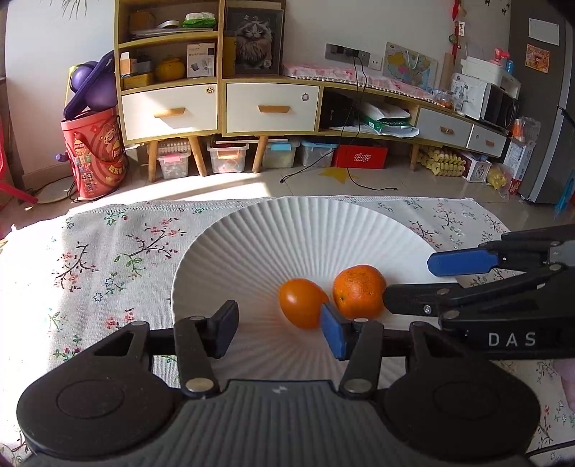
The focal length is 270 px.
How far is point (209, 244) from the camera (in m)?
0.20
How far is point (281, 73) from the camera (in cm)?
99.9
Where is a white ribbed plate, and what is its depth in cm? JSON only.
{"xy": [266, 244], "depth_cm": 22.1}
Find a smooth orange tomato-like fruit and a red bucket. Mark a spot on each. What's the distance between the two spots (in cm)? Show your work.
Smooth orange tomato-like fruit: pixel (302, 297), depth ≈ 16.6 cm
Red bucket: pixel (94, 151), depth ≈ 80.0 cm
Difference across the image ≈ 82.5 cm
Depth difference = 80.0 - 16.6 = 63.4 cm
Straight-line distance = √(difference across the image² + depth difference²) = √(82.5² + 63.4²) = 104.0 cm
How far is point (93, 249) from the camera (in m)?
0.22
